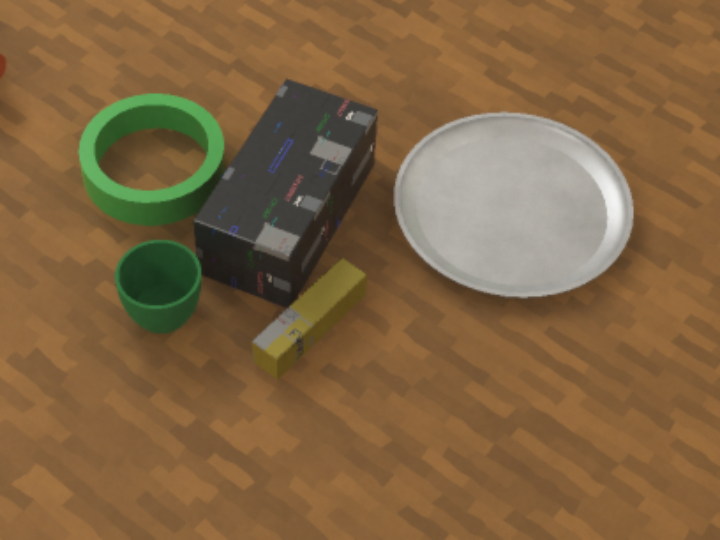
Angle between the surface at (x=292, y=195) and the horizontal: 0°
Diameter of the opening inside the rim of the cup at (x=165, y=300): 0.048 m
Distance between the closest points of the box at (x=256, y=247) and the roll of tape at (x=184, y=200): 0.019 m
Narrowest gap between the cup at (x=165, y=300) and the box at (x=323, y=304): 0.043 m
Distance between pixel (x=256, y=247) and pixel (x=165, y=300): 0.075 m
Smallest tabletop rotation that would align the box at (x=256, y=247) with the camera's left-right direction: 66°
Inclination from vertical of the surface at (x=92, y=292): 90°
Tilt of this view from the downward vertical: 37°
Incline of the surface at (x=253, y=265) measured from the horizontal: 90°
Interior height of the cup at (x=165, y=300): 0.035 m
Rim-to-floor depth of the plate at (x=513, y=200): 0.009 m
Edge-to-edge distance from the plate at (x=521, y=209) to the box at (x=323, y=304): 0.042 m
